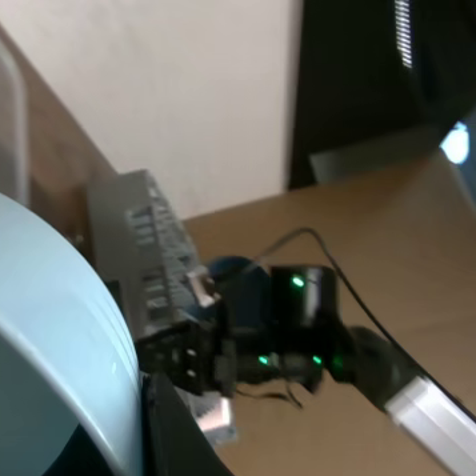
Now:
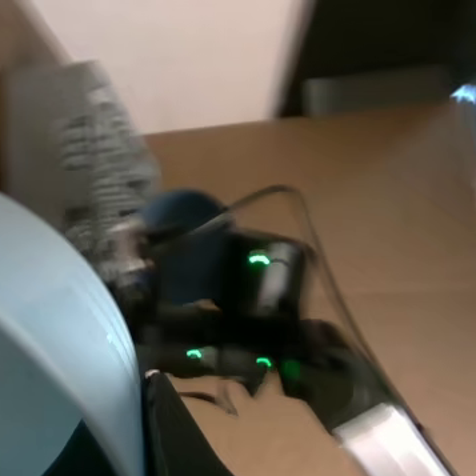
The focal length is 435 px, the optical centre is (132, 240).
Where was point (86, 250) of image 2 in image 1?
[163, 306]
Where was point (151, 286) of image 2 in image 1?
[220, 313]
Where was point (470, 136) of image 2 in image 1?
[461, 180]
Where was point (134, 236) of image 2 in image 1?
[201, 280]
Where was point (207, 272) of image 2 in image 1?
[257, 300]
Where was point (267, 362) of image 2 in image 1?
[318, 359]
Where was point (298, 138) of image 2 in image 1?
[311, 203]
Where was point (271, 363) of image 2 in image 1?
[321, 359]
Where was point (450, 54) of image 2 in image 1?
[422, 118]
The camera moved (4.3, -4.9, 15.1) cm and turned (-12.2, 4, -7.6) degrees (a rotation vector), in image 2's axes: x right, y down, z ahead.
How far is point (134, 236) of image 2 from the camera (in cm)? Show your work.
In image 1: (201, 280)
Lens distortion: small
With the camera's turn undone = (201, 280) rotated by (12.2, -4, 7.6) degrees = (170, 194)
Shift in y = 194 - 236 = -42 px
Pixels from centre = 194 - 240 = -46 px
Depth = (focal length × move down - pixels from centre × move ahead) / shift = (435 × (-4.9) - (-46) × 15.1) / (-42) = (-2131.5 - (-694.6)) / (-42) = -1436.9 / (-42) = 34.2 cm
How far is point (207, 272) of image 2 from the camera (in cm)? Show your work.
In image 1: (257, 300)
Lens distortion: small
With the camera's turn undone = (257, 300) rotated by (12.2, -4, 7.6) degrees = (221, 221)
Shift in y = 221 - 272 = -51 px
Pixels from centre = 221 - 240 = -19 px
Depth = (focal length × move down - pixels from centre × move ahead) / shift = (435 × (-4.9) - (-19) × 15.1) / (-51) = (-2131.5 - (-286.9)) / (-51) = -1844.6 / (-51) = 36.2 cm
